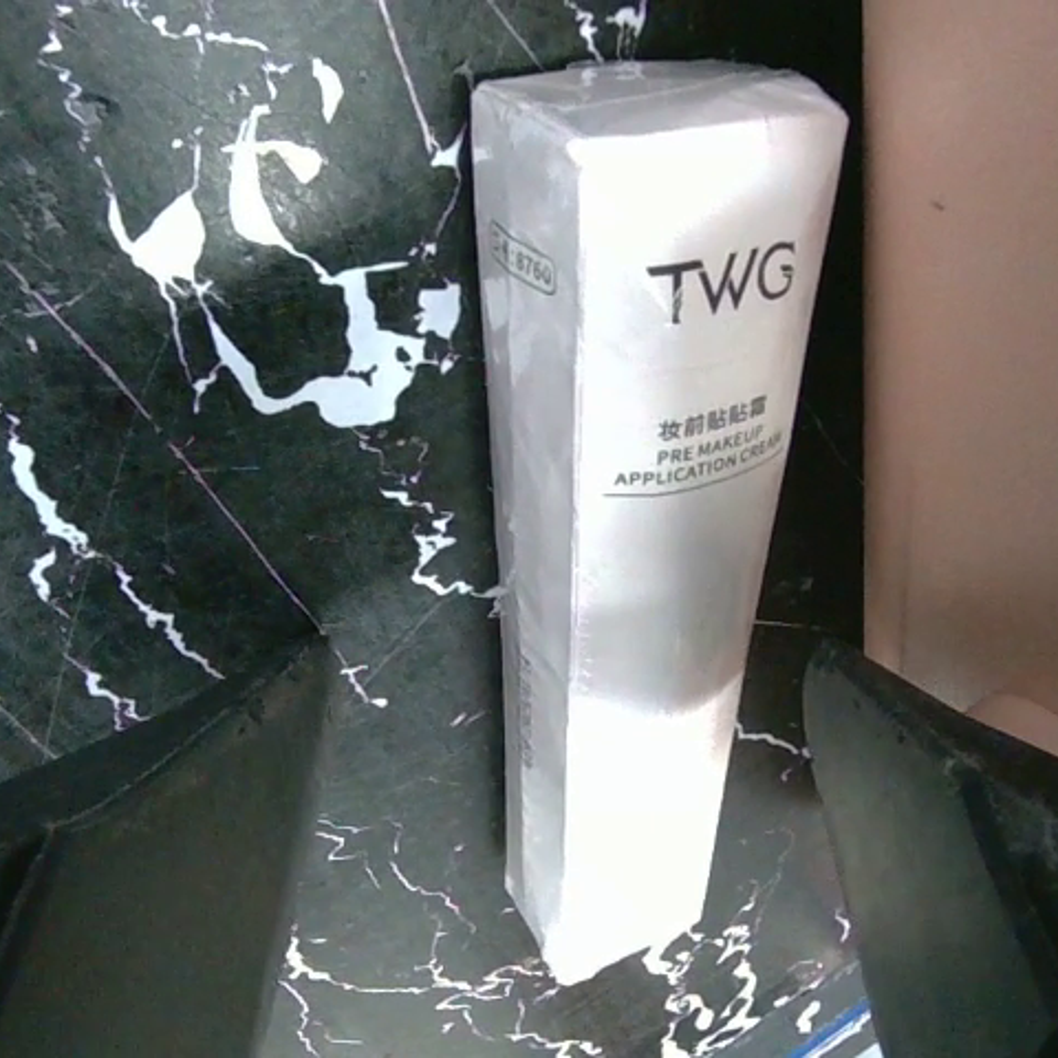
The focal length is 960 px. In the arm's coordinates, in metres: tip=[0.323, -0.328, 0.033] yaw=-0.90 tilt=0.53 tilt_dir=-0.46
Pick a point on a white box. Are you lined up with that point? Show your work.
White box: pixel (653, 164)
Where the gripper would land: (564, 651)
Error right in the picture ≈ 0.003 m
Error up in the picture ≈ 0.078 m
Picture right, in the arm's axes = (cos(yaw), sin(yaw)) = (cos(-0.90), sin(-0.90)) = (0.622, -0.783)
Picture up, in the arm's axes = (-sin(yaw), cos(yaw)) = (0.783, 0.622)
Move = error right * picture right + error up * picture up = 0.003 * (0.622, -0.783) + 0.078 * (0.783, 0.622) = (0.063, 0.046) m
Goal = tip + move = (0.323, -0.328) + (0.063, 0.046) = (0.386, -0.282) m
Length of the move = sqrt(0.063^2 + 0.046^2) = 0.078 m
Lined up (within 0.02 m)? 0.078 >= 0.02, so no
